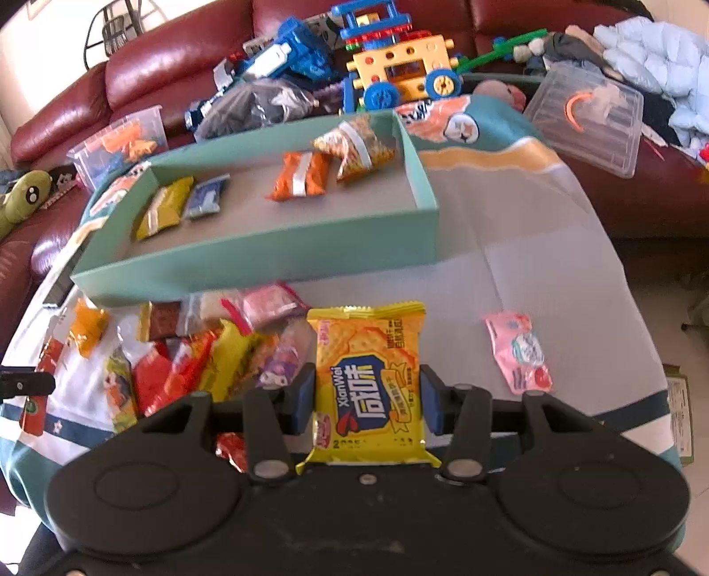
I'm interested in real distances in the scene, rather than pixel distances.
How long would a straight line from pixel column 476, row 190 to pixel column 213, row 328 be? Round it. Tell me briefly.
About 30 centimetres apart.
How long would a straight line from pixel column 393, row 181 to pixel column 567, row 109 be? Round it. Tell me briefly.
About 58 centimetres apart.
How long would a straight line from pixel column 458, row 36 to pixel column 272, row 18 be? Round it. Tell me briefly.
About 60 centimetres apart.
